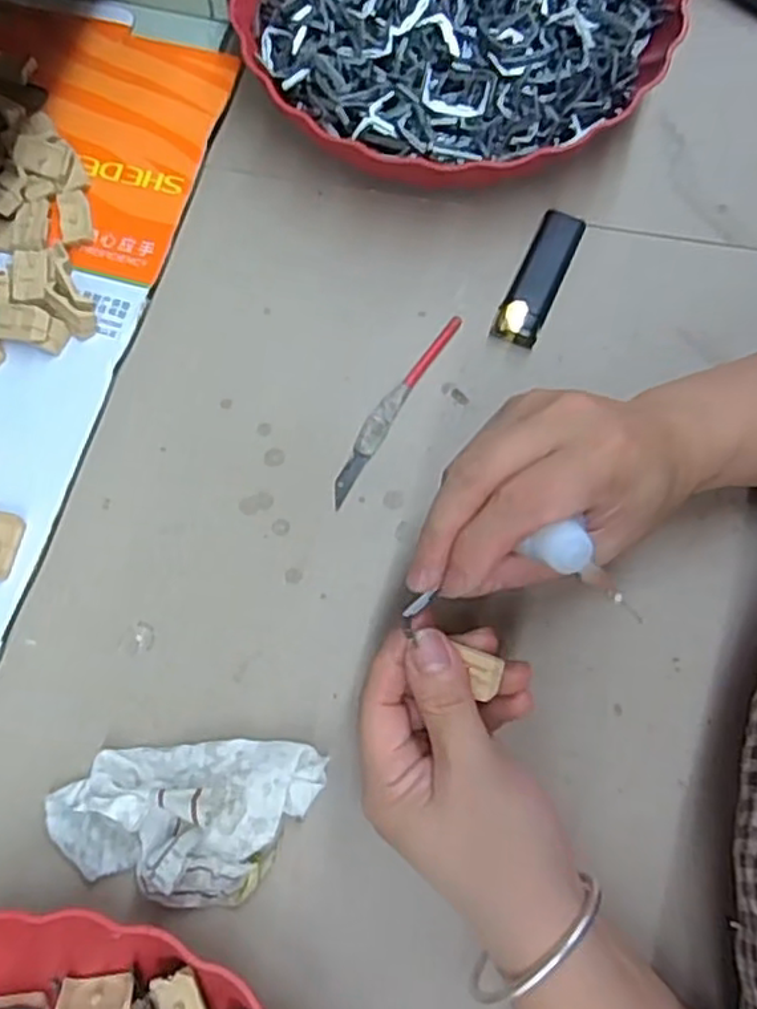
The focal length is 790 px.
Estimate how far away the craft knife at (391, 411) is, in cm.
40.5
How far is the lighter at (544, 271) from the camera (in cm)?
42.3
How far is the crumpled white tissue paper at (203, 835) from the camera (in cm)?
34.2
